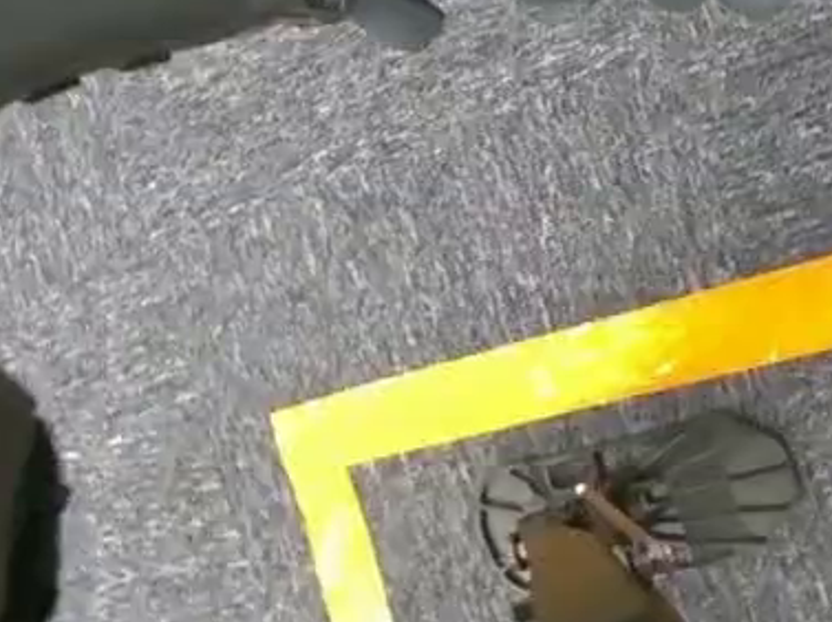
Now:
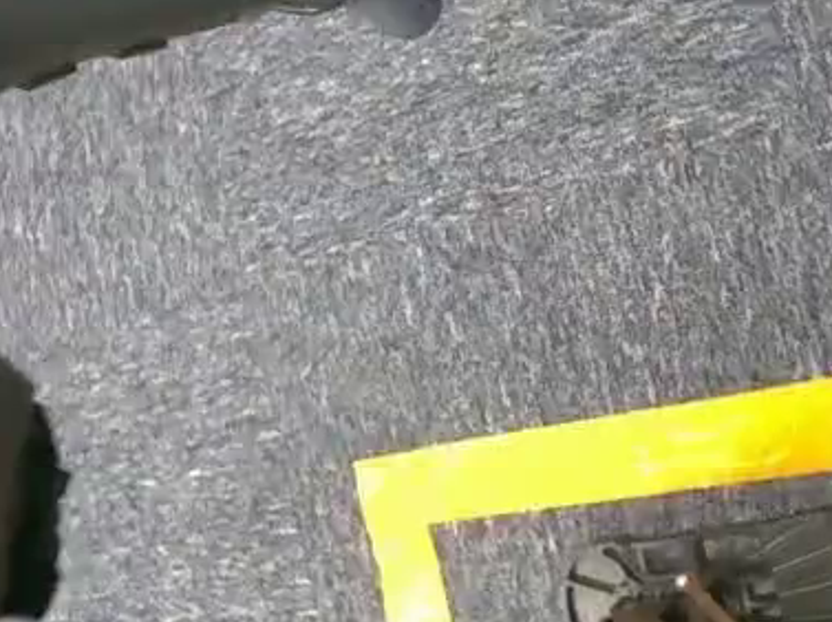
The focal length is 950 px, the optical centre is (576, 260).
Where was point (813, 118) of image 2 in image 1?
[676, 44]
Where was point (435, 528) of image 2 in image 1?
[354, 469]
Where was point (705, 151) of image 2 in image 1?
[579, 84]
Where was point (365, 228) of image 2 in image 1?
[263, 186]
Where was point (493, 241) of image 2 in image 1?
[387, 187]
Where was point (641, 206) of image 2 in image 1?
[523, 142]
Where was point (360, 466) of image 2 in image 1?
[277, 417]
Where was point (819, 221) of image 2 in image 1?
[689, 142]
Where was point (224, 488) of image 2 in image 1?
[146, 452]
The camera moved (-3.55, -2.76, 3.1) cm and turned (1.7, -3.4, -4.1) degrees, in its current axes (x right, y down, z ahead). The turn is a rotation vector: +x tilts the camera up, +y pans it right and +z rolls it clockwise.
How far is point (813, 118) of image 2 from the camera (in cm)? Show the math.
Same point in image 1: (676, 44)
Lens distortion: small
Without the rotation = (676, 44) rotated by (-1.7, 3.4, 4.1) degrees = (747, 81)
Parallax in x = 747 - 813 = -66 px
Pixels from centre = 747 - 576 = 171 px
Depth = (focal length * move right - pixels from centre * move ahead) / parallax = (950 * (-3.55) - 171 * 3.1) / (-66) = (-3372.5 - 530.1) / (-66) = -3902.6 / (-66) = 59.1 cm
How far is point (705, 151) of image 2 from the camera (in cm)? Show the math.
Same point in image 1: (579, 84)
Lens distortion: small
Without the rotation = (579, 84) rotated by (-1.7, 3.4, 4.1) degrees = (647, 115)
Parallax in x = 647 - 705 = -58 px
Pixels from centre = 647 - 576 = 71 px
Depth = (focal length * move right - pixels from centre * move ahead) / parallax = (950 * (-3.55) - 71 * 3.1) / (-58) = (-3372.5 - 220.1) / (-58) = -3592.6 / (-58) = 61.9 cm
